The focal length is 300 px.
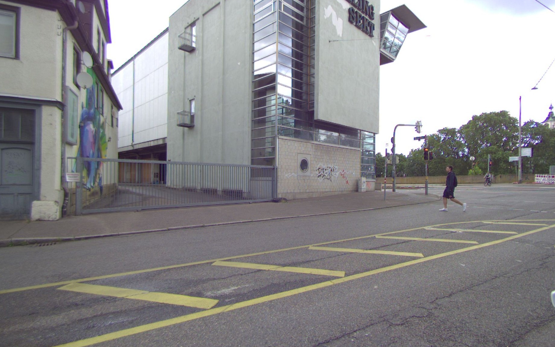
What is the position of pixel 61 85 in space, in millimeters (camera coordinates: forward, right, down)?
(10076, -7291, -2844)

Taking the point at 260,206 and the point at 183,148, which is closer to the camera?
the point at 260,206

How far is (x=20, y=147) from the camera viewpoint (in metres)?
9.32

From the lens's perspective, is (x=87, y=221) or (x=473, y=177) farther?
(x=473, y=177)

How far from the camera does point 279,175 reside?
17846 millimetres

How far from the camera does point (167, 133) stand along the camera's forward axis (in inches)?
1076

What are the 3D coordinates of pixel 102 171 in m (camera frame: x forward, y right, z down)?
(18.26, -10.72, -0.14)

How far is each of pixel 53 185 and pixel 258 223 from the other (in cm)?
677

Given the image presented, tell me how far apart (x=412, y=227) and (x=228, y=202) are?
948cm

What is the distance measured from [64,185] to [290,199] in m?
10.7

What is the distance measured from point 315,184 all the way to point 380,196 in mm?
4271

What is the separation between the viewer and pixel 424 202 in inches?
587

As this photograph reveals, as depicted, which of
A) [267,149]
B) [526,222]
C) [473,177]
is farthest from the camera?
[473,177]

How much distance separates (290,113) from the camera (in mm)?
20072

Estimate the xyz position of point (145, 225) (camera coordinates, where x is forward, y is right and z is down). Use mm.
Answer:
(8944, -3964, 1489)

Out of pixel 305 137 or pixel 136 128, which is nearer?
pixel 305 137

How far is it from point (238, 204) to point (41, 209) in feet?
24.6

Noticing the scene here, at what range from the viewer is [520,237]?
270 inches

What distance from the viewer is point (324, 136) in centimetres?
2090

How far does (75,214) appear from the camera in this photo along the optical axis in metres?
10.1

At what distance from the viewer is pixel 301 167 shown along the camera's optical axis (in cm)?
1938

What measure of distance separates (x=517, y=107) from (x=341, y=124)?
32.8m

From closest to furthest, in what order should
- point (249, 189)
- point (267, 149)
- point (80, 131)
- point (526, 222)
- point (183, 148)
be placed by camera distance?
point (526, 222), point (80, 131), point (249, 189), point (183, 148), point (267, 149)
